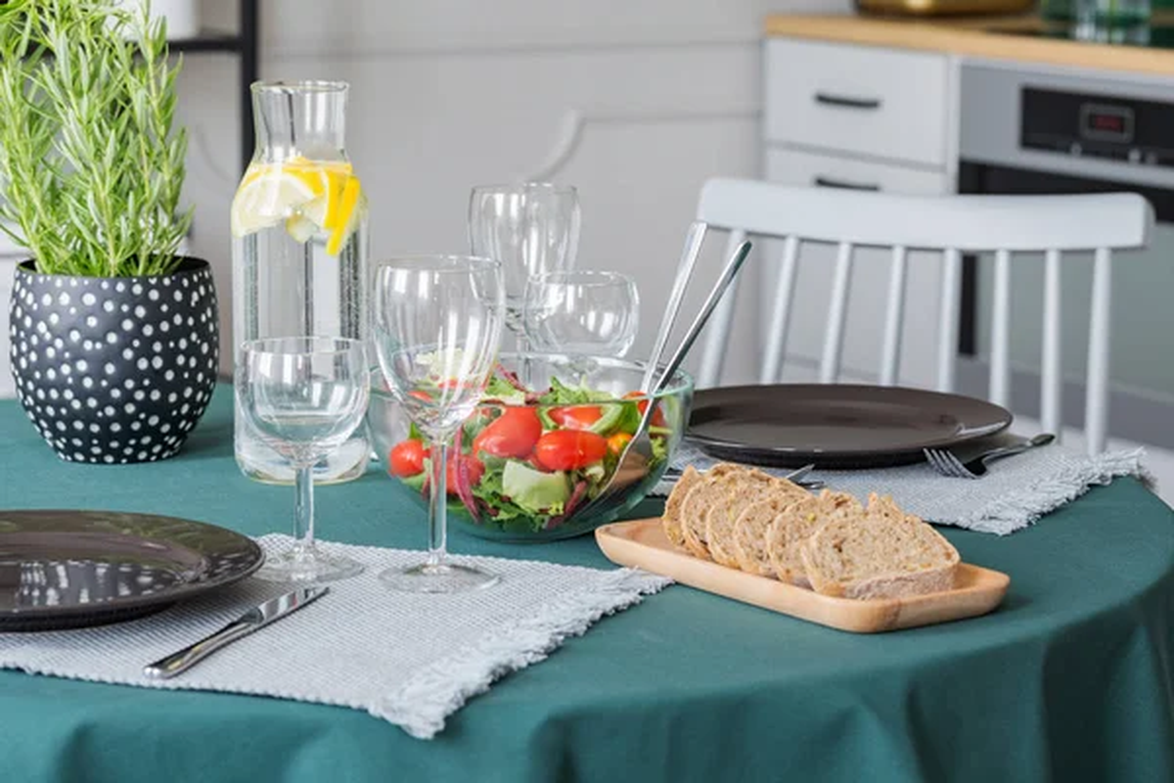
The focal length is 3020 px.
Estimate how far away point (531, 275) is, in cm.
233.9
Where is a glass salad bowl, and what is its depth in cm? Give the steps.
Position in the image: (541, 445)
Edge pixels: (384, 468), (685, 421)
Size in the image = sqrt((685 - 384)^2 + (468 - 421)^2) = 305 px
Physical size: about 20.9 cm
Distance = focal length * physical size / size in the image = 3020 * 20.9 / 305 = 206.9 cm
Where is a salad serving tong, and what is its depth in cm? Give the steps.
Position in the image: (674, 363)
Edge pixels: (607, 502), (744, 241)
Size in the image = sqrt((744 - 607)^2 + (502 - 241)^2) = 295 px
Physical size: about 20.2 cm
Distance = focal length * physical size / size in the image = 3020 * 20.2 / 295 = 206.8 cm
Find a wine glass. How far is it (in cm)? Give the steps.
Position in the image: (439, 378)
Edge pixels: (439, 257), (439, 590)
Size in the image = 590 - 257 = 333 px
Physical size: about 21.5 cm
Distance = focal length * physical size / size in the image = 3020 * 21.5 / 333 = 195.0 cm
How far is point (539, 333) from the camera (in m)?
2.274
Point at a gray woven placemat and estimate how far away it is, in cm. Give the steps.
Position in the image: (983, 496)
Edge pixels: (654, 492), (1151, 484)
Size in the image = sqrt((1151 - 654)^2 + (492 - 484)^2) = 497 px
Physical size: about 37.1 cm
Distance = focal length * physical size / size in the image = 3020 * 37.1 / 497 = 225.4 cm
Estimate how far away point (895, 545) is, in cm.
195.9
